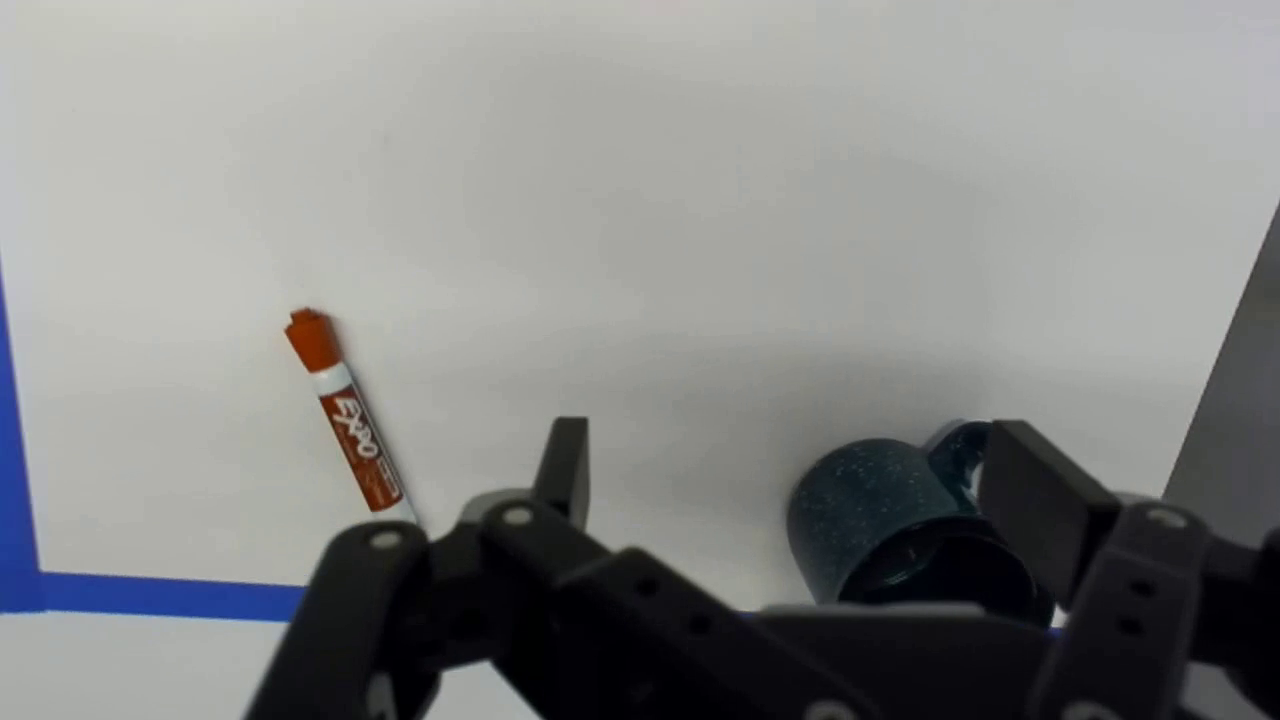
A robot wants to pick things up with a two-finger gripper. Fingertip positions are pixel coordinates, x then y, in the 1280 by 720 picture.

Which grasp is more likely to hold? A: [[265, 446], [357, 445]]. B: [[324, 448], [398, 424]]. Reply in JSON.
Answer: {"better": "B", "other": "finger_hits_object"}

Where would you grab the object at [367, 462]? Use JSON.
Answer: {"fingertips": [[313, 423], [386, 400]]}

